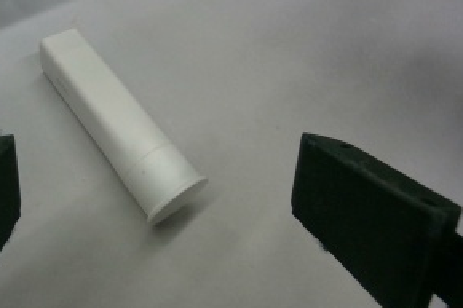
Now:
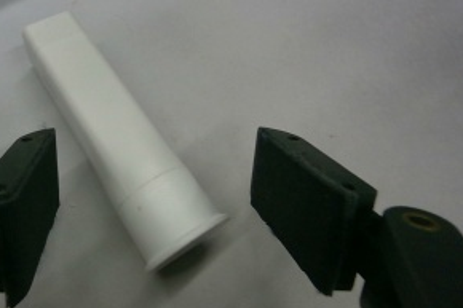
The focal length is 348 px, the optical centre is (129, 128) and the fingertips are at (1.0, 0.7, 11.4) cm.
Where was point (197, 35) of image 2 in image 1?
[174, 50]
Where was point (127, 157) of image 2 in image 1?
[131, 136]
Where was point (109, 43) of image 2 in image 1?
[106, 54]
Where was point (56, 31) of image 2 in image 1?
[67, 43]
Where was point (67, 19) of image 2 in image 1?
[75, 34]
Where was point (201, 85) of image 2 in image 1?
[179, 88]
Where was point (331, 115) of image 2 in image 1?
[276, 112]
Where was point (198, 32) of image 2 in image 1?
[175, 47]
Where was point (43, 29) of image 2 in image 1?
[57, 41]
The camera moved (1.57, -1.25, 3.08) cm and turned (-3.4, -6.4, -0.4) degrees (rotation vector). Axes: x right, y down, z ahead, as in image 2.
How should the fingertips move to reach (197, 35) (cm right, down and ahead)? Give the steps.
Same point in image 1: (174, 50)
Lens distortion: small
Without the rotation = (174, 50) rotated by (3.4, 6.4, 0.4) degrees = (216, 27)
Shift in x = 216 - 197 = 19 px
Pixels from centre = 216 - 129 = 87 px
Depth = (focal length · move right - pixels from centre · move ahead) / shift = (348 · 1.57 - 87 · 3.08) / 19 = (546.36 - 267.96) / 19 = 278.4 / 19 = 14.7 cm
Right of the camera = (x - centre x) · depth / focal length = (197 - 129) · 14.7 / 348 = 2.9 cm
Down from the camera = (y - centre y) · depth / focal length = (35 - 128) · 14.7 / 348 = -3.9 cm
Offset = (right, down, depth) - fingertips = (2.9, -3.9, 14.7) - (1.0, 0.7, 11.4) = (1.9, -4.6, 3.3) cm
Between the fingers? no
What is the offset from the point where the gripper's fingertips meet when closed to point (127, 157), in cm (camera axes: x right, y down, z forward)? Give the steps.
Same point in image 1: (131, 136)
Lens distortion: small
Without the rotation = (131, 136) rotated by (3.4, 6.4, 0.4) degrees = (170, 115)
Shift in x = 170 - 127 = 43 px
Pixels from centre = 170 - 129 = 41 px
Depth = (focal length · move right - pixels from centre · move ahead) / shift = (348 · 1.57 - 41 · 3.08) / 43 = (546.36 - 126.28) / 43 = 420.08 / 43 = 9.8 cm
Right of the camera = (x - centre x) · depth / focal length = (127 - 129) · 9.8 / 348 = -0.1 cm
Down from the camera = (y - centre y) · depth / focal length = (157 - 128) · 9.8 / 348 = 0.8 cm
Offset = (right, down, depth) - fingertips = (-0.1, 0.8, 9.8) - (1.0, 0.7, 11.4) = (-1.1, 0.1, -1.6) cm
Between the fingers? yes
